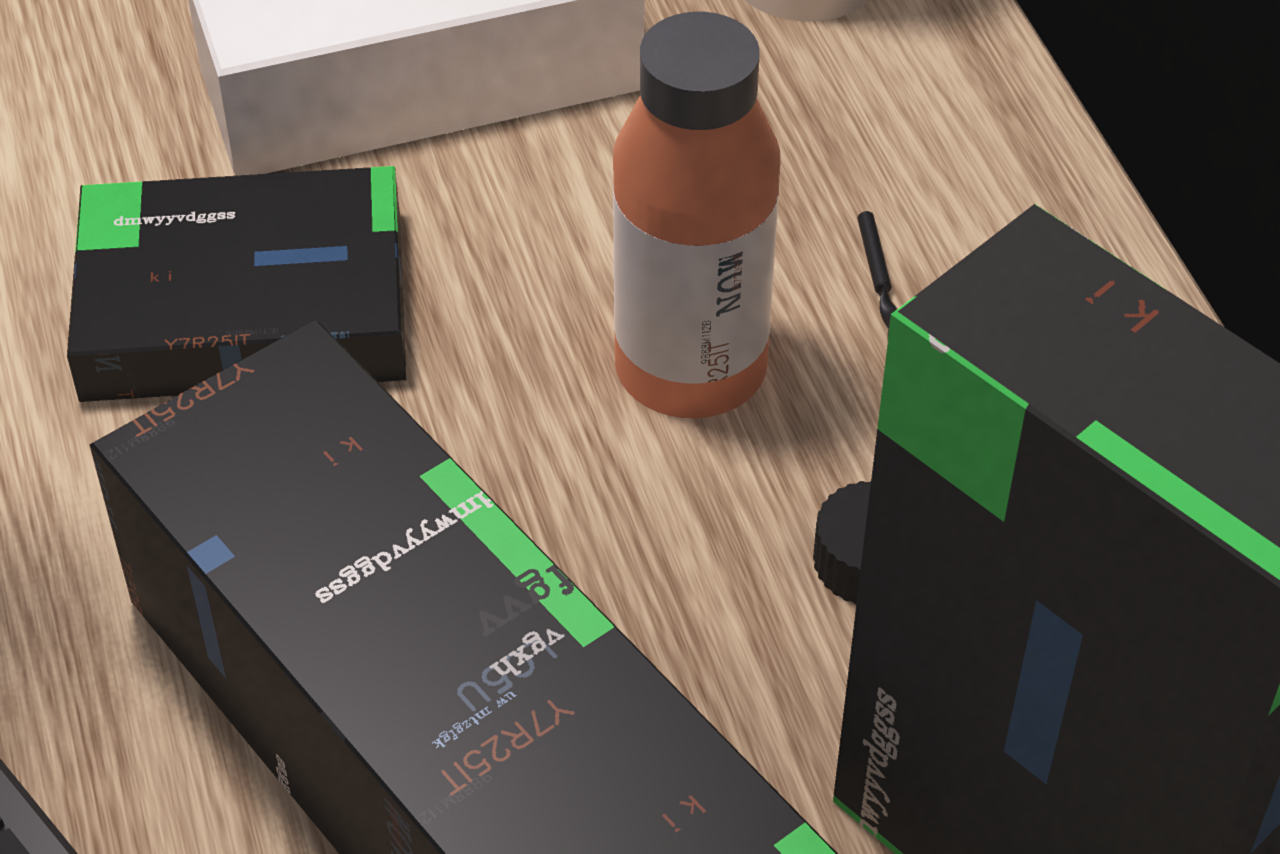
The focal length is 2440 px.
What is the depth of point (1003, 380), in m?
0.457
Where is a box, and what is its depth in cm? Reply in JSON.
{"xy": [231, 276], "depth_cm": 69.2}
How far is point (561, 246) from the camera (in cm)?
72.9
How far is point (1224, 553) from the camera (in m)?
0.433
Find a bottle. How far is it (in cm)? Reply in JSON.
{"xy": [695, 221], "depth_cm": 62.6}
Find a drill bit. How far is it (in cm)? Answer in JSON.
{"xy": [876, 264], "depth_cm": 71.7}
